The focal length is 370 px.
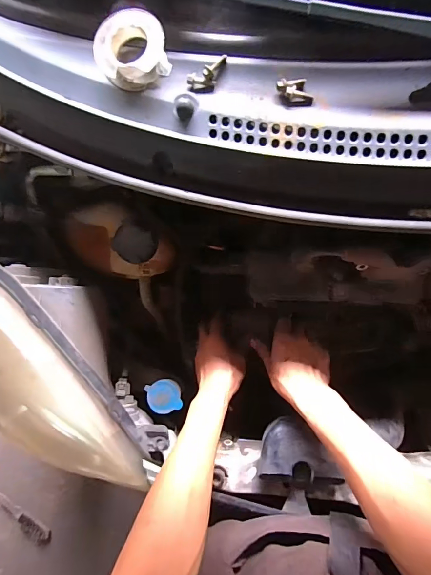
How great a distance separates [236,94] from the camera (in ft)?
1.159

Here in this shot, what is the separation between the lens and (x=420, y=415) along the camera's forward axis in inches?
23.08

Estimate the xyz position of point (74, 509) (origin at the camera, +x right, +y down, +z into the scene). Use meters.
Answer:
(-0.566, 0.895, 1.514)

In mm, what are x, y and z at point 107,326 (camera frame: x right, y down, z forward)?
(-173, 62, 599)

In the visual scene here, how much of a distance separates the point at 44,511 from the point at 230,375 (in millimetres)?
1400

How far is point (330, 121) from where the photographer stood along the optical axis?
340 mm

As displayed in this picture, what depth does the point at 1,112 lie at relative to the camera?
43.4 cm

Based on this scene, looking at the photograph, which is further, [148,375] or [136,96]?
[148,375]

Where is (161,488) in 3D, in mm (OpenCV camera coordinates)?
(-57, 213, 397)

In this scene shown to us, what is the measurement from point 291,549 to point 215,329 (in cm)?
28.6

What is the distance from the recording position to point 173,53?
0.360 m

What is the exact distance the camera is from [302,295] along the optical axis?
495 mm

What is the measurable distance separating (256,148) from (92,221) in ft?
0.994

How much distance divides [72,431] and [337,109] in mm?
485

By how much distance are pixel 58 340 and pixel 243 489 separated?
330 mm

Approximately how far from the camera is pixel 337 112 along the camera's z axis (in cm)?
34.3

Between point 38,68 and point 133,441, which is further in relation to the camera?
point 133,441

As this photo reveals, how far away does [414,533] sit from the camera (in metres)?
0.312

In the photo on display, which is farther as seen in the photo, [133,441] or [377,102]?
[133,441]

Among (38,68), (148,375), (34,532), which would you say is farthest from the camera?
(34,532)

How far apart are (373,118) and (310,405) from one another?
0.319 metres

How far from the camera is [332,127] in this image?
33.9 centimetres

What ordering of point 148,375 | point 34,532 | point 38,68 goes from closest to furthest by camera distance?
point 38,68, point 148,375, point 34,532
